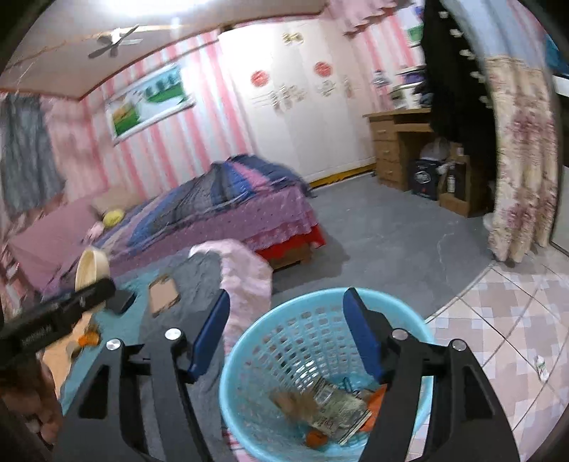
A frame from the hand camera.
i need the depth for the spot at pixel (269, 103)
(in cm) 204.1 centimeters.
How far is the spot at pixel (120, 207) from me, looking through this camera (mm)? 2137 millimeters.
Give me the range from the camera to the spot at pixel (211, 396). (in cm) 19.6 centimeters.
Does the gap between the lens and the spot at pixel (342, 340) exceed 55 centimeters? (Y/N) N.
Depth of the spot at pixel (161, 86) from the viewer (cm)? 209.0 centimeters.
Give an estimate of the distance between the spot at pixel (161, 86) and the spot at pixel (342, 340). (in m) 3.269 meters.
